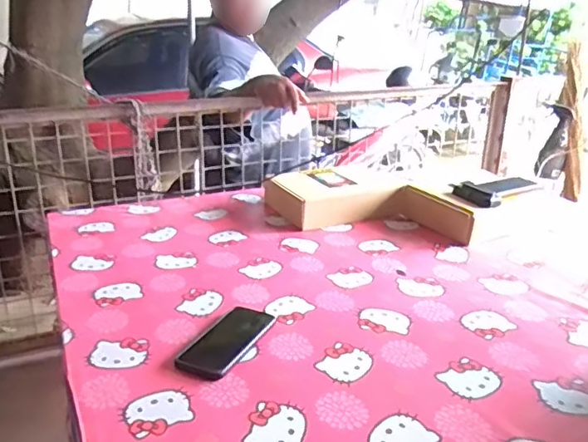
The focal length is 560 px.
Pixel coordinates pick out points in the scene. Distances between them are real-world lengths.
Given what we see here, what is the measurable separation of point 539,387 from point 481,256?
1.365ft

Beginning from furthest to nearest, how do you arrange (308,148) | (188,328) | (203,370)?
(308,148), (188,328), (203,370)

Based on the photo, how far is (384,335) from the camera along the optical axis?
84.6 centimetres

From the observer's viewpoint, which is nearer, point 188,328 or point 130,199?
point 188,328

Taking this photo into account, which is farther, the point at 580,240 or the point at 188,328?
the point at 580,240

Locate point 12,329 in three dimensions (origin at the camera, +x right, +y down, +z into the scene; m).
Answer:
(-0.722, 0.277, 1.436)

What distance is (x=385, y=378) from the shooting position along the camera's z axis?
75.1 cm

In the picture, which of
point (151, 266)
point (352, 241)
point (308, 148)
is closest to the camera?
point (151, 266)

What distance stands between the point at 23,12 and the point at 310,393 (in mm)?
2349

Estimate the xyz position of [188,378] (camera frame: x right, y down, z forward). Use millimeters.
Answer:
(-139, 206, 734)

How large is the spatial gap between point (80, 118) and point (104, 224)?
26.2cm

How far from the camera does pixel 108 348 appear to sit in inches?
31.53

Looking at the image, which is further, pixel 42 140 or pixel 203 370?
pixel 42 140

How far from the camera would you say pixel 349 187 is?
1.32 meters

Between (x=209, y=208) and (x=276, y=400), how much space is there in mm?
710

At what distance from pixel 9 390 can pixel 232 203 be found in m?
0.73

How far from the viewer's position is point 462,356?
31.44 inches

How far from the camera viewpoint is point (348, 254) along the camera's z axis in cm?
111.5

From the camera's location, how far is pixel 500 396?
72.4 centimetres

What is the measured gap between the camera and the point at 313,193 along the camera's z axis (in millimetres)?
1241

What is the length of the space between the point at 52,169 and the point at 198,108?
37.1cm

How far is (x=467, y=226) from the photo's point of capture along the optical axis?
1158 millimetres

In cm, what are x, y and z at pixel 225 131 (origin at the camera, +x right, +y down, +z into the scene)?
(-17.9, -23.3, 146.6)
